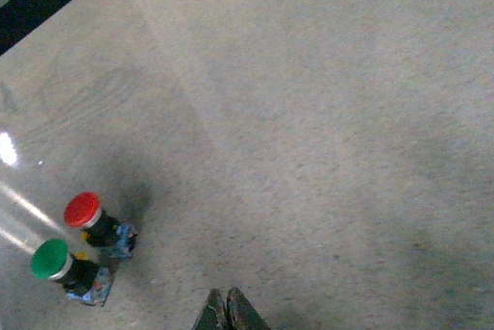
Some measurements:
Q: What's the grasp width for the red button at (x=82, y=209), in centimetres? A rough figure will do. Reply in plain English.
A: Just about 4 centimeters.
